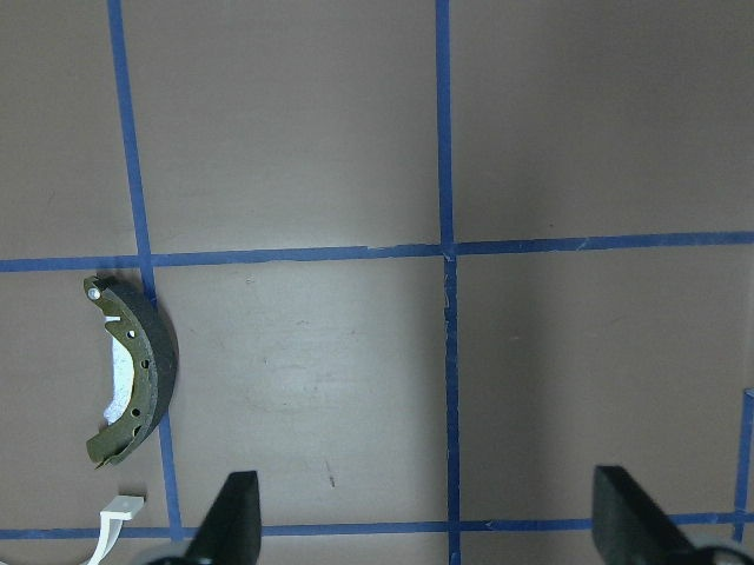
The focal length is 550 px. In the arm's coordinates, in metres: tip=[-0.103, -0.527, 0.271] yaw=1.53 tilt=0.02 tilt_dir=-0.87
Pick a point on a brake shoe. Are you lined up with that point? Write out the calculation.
Brake shoe: at (130, 372)
Going straight down, the gripper lands at: (404, 312)
Gap right in the image ≈ -0.219 m
Gap up in the image ≈ -0.042 m
Image right, in the arm's axes = (cos(yaw), sin(yaw)) = (cos(1.53), sin(1.53)) = (0.041, 0.999)
Image up, in the arm's axes = (-sin(yaw), cos(yaw)) = (-0.999, 0.041)
Move = gap right × image right + gap up × image up = -0.219 × (0.041, 0.999) + (-0.042) × (-0.999, 0.041) = (0.033, -0.221) m
Goal = tip + move = (-0.103, -0.527) + (0.033, -0.221) = (-0.070, -0.748) m
Distance to move = √(0.033² + (-0.221)²) = 0.223 m
Lined up (within 0.02 m)? 0.223 ≥ 0.02, so no
